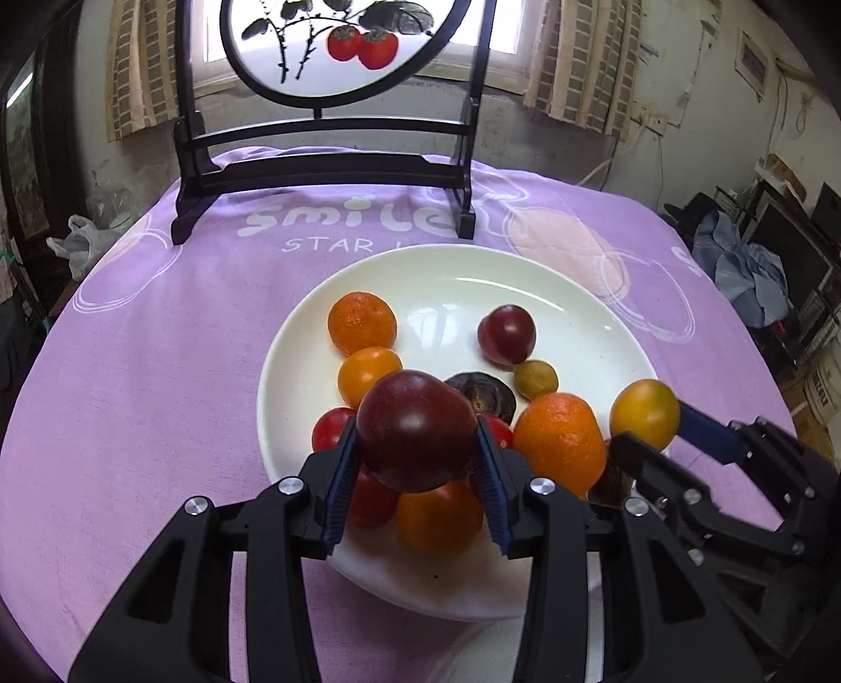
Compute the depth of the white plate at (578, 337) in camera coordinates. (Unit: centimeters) Roughly 23.1 centimeters
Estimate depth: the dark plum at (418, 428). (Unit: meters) Roughly 0.091 meters
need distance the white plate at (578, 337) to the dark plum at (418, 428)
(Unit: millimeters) Roughly 191 millimeters
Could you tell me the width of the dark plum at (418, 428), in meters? Roughly 0.038 meters
